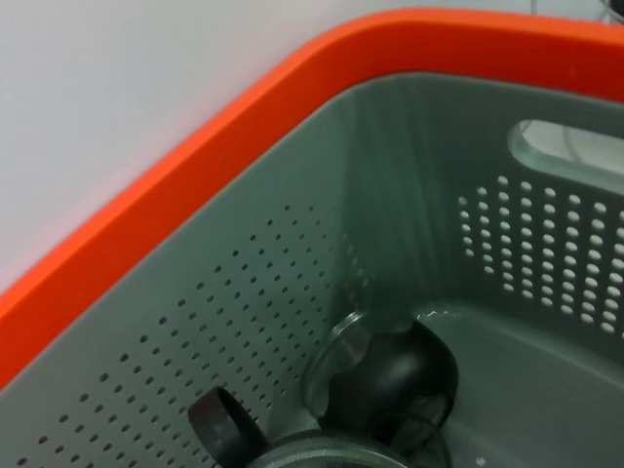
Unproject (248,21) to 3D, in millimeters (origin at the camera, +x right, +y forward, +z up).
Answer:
(-22, 225, 81)

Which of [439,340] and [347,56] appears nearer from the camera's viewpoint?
[347,56]

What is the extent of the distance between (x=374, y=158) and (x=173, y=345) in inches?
4.72

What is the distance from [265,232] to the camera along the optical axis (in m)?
0.25

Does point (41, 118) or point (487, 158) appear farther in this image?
point (487, 158)

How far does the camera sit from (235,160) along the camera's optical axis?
22.8cm

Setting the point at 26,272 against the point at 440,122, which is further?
the point at 440,122

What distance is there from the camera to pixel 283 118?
23.4cm

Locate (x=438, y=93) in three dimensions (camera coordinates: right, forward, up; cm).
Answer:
(5.3, 23.8, 5.8)

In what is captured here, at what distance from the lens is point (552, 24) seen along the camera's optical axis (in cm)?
19.6

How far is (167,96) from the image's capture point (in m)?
0.21

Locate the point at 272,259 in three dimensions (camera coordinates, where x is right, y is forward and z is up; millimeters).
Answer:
(-15, 265, -10)

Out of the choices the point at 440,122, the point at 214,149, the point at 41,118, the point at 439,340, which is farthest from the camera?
the point at 439,340

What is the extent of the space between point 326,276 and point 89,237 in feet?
0.42

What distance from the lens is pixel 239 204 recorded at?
238 mm

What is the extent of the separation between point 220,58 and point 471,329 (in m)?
0.21

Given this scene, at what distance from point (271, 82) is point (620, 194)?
137mm

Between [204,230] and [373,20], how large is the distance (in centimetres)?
10.4

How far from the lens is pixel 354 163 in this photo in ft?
0.88

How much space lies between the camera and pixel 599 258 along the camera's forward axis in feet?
0.83

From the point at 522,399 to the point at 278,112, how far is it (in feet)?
0.65

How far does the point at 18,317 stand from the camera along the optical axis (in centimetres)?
19.5

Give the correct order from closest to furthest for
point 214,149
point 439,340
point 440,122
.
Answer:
point 214,149
point 440,122
point 439,340
